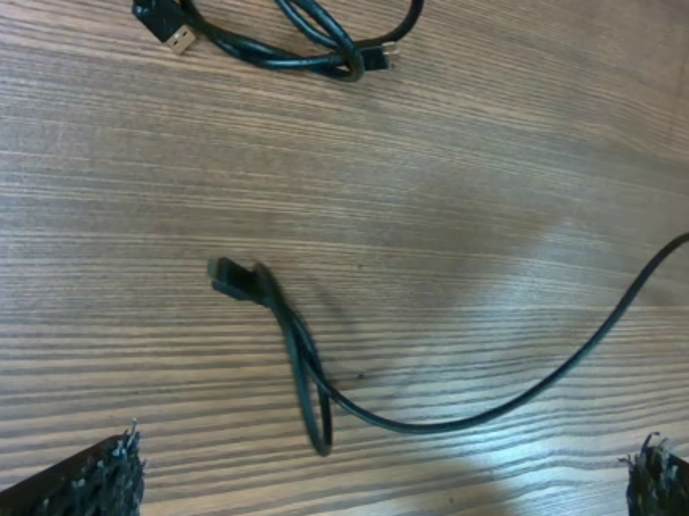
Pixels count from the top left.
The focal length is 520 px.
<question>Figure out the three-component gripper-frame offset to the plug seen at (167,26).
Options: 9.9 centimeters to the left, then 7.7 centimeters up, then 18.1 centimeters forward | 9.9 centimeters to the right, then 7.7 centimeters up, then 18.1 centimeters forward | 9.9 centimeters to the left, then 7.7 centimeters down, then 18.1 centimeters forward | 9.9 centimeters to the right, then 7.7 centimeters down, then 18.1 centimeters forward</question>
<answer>9.9 centimeters to the left, then 7.7 centimeters up, then 18.1 centimeters forward</answer>
